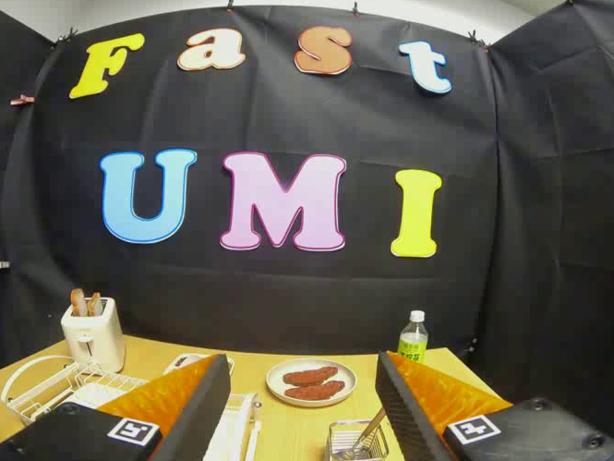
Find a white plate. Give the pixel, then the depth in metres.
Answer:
(311, 382), 0.579 metres

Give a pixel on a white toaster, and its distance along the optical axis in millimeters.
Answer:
[93,335], 494 millimeters

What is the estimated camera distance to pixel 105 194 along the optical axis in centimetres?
77.3

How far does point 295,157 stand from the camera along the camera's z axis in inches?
33.31

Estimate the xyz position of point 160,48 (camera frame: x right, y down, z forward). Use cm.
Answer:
(-51.9, -74.2, 78.4)

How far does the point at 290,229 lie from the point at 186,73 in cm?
67.9

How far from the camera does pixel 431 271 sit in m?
0.90

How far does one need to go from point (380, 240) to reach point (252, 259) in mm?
378

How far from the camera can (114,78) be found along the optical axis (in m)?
0.77

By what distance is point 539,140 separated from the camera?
751 mm

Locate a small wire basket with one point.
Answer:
[355,455]

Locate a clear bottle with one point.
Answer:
(414, 338)

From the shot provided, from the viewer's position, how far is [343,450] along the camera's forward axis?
32.2 centimetres

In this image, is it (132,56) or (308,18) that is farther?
(308,18)

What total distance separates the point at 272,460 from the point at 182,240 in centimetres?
67.4

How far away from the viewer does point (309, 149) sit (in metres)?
0.85

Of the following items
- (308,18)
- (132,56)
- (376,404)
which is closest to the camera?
(376,404)

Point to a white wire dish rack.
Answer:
(54, 389)

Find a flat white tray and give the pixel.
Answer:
[233, 444]

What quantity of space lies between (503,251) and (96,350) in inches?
48.70

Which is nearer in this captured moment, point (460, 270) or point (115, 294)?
point (115, 294)

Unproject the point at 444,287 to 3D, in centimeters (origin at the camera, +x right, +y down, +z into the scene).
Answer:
(45.4, 21.5, 90.8)

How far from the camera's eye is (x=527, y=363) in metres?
0.68
